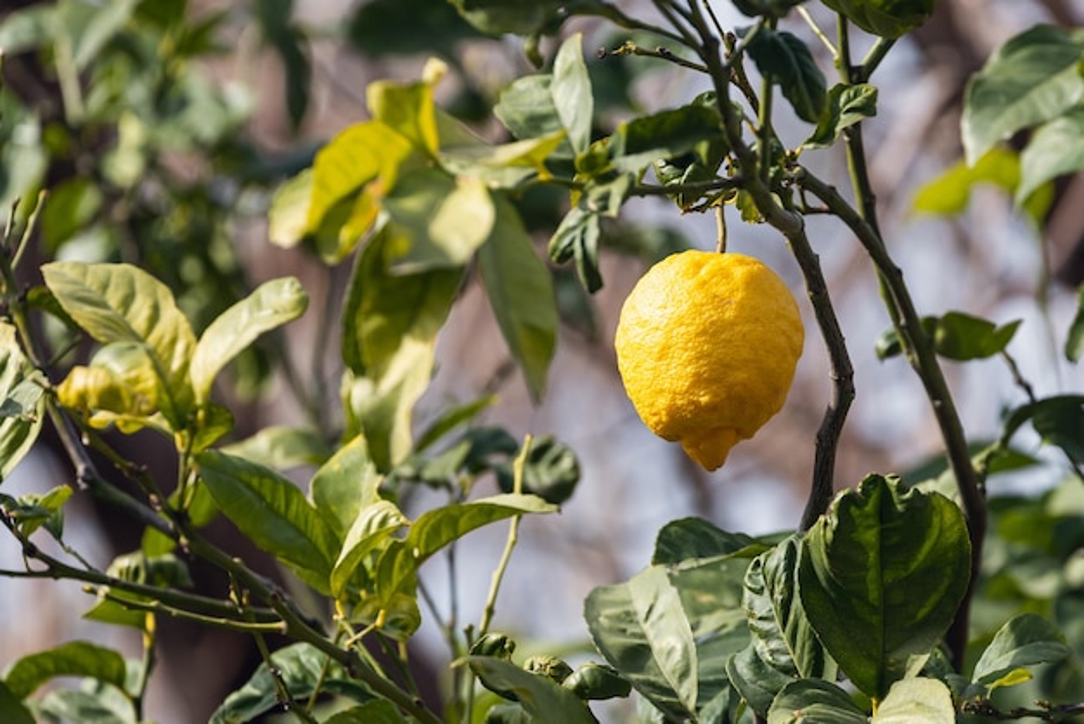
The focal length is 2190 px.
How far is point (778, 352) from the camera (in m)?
0.893
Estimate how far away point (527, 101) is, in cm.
88.6
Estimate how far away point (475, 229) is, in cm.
71.6
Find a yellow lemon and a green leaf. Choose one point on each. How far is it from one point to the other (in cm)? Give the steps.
Yellow lemon: pixel (709, 350), depth ≈ 88.9 cm
Green leaf: pixel (883, 579), depth ≈ 86.3 cm
Difference in the image plane ≈ 11.2 cm
Depth difference = 88.9 - 86.3 = 2.6 cm
Straight-line distance = √(difference in the image plane² + depth difference²) = √(11.2² + 2.6²) = 11.5 cm
